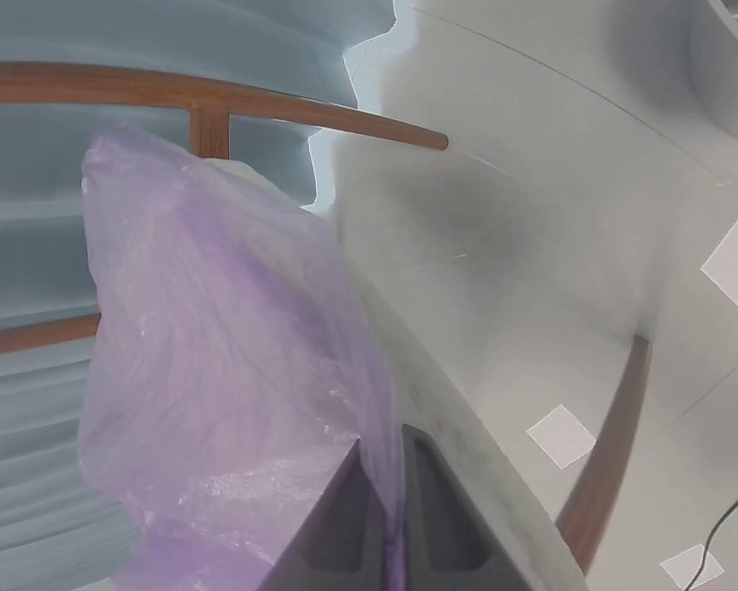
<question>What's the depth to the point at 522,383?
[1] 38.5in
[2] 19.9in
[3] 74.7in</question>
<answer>[2] 19.9in</answer>
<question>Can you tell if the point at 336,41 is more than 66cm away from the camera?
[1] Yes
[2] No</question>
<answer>[2] No</answer>
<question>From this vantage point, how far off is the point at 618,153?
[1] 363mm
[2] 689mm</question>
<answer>[1] 363mm</answer>
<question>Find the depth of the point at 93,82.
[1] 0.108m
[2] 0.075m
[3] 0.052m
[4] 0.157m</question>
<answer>[4] 0.157m</answer>
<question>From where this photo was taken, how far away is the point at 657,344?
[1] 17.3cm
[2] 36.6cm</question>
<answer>[2] 36.6cm</answer>
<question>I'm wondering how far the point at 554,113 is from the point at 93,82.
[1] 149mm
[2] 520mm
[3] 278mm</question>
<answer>[2] 520mm</answer>
